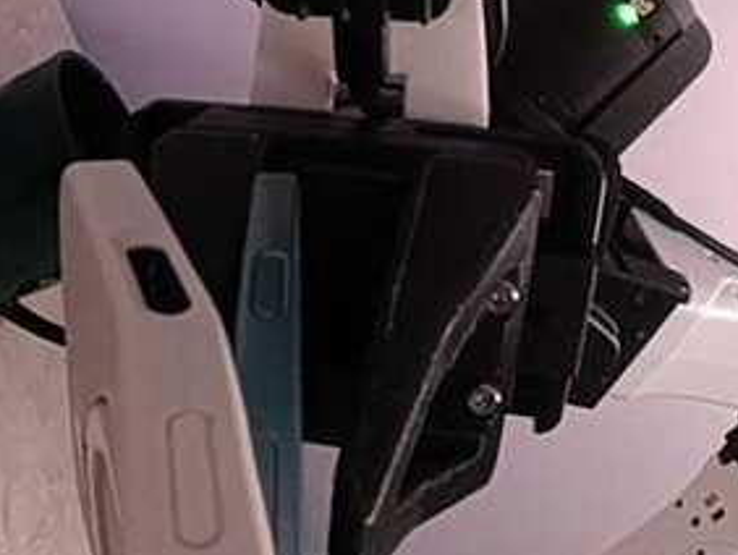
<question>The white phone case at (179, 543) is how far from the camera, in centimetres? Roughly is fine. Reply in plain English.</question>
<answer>The white phone case at (179, 543) lies at roughly 7cm from the camera.</answer>
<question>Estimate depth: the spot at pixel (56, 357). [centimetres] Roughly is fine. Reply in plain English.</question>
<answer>In camera coordinates, the spot at pixel (56, 357) has a depth of 43cm.</answer>
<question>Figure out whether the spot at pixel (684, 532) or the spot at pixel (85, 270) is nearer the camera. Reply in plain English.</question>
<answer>Between the spot at pixel (85, 270) and the spot at pixel (684, 532), the one more in the foreground is the spot at pixel (85, 270).</answer>
